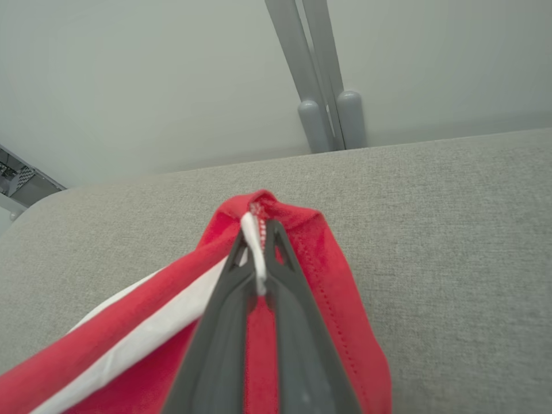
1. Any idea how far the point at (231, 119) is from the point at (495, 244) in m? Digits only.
0.505
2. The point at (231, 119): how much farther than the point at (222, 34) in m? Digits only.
0.145
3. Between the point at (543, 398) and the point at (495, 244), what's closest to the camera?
point at (543, 398)
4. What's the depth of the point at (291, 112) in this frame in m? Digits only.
0.541
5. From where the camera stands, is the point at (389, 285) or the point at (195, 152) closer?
point at (389, 285)
